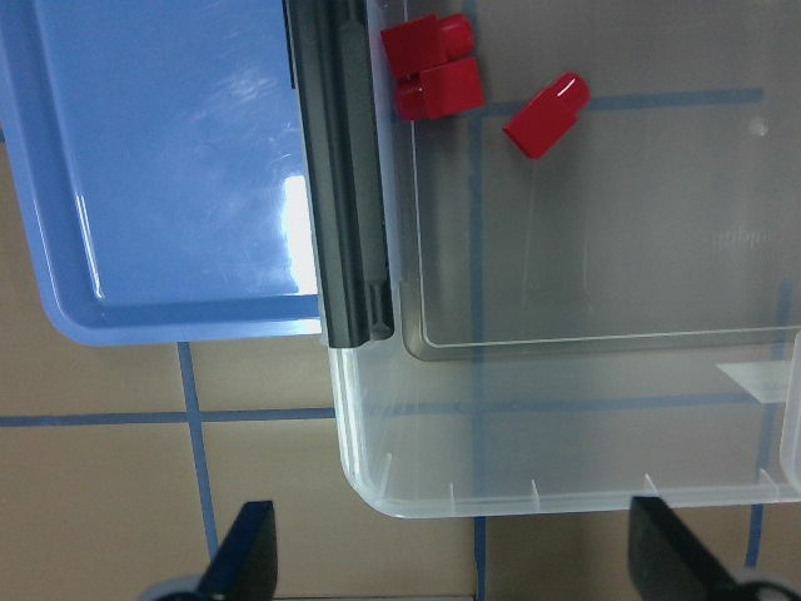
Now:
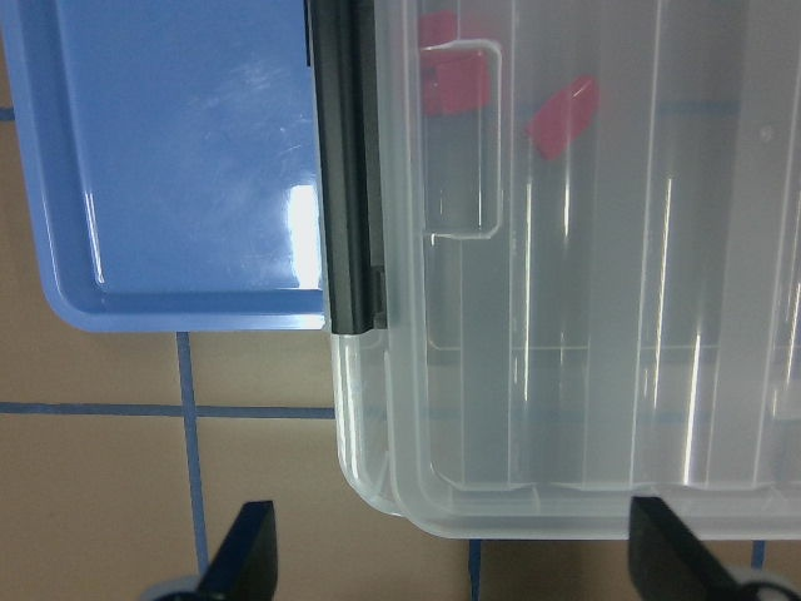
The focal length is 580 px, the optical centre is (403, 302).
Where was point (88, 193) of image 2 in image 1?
[82, 211]
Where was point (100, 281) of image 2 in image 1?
[100, 295]
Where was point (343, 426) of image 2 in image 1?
[344, 433]
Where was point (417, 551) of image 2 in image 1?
[422, 541]
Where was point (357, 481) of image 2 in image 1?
[359, 484]
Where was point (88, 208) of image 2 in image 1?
[83, 226]
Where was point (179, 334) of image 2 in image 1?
[180, 344]
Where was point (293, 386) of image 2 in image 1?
[294, 388]
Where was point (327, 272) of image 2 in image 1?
[321, 287]
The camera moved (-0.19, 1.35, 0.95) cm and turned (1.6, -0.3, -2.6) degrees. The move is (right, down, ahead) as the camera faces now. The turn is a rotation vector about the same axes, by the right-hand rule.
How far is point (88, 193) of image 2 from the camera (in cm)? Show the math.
Match in image 1: (82, 211)
Lens distortion: small
Without the rotation = (82, 211) rotated by (-1.6, 0.3, 2.6) degrees = (91, 213)
Disparity in y = 213 - 193 = 20 px
Pixels from centre = 213 - 302 = -89 px
Depth = (focal length * move down - pixels from centre * move ahead) / disparity = (580 * 1.35 - (-89) * 0.95) / 20 = (783 - (-84.55)) / 20 = 867.55 / 20 = 43.4 cm
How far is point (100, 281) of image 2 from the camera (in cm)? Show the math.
Match in image 1: (100, 295)
Lens distortion: small
Without the rotation = (100, 295) rotated by (-1.6, 0.3, 2.6) degrees = (104, 298)
Disparity in y = 298 - 281 = 17 px
Pixels from centre = 298 - 302 = -4 px
Depth = (focal length * move down - pixels from centre * move ahead) / disparity = (580 * 1.35 - (-4) * 0.95) / 17 = (783 - (-3.8)) / 17 = 786.8 / 17 = 46.3 cm
